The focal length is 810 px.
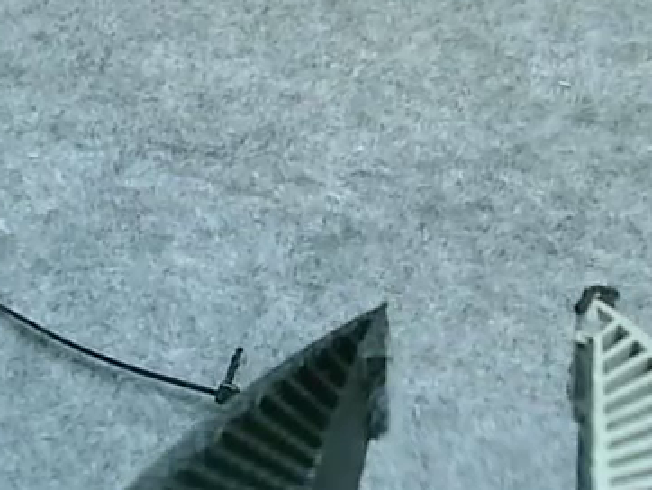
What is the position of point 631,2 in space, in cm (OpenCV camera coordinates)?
(8.3, -6.6, 21.2)

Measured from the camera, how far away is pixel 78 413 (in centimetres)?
20.2

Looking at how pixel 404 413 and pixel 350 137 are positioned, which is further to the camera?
pixel 350 137

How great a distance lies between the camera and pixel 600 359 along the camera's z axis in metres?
0.112

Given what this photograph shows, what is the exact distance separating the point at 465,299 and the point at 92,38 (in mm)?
132

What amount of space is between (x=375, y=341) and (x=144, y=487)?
0.149ft

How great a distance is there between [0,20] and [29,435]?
12.2 cm

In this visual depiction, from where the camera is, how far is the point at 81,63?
9.33 inches

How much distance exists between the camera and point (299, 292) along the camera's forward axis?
0.201 meters

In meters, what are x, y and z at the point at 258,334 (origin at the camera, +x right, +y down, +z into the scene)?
(-0.016, 0.021, 0.200)

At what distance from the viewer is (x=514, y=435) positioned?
0.591 ft

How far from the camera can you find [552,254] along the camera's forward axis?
0.631 feet

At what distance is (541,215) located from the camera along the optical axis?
196mm

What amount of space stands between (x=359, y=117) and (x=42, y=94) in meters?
0.090

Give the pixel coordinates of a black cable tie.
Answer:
(108, 355)

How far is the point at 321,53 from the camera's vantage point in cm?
22.4

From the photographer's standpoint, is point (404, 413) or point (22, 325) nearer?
point (404, 413)
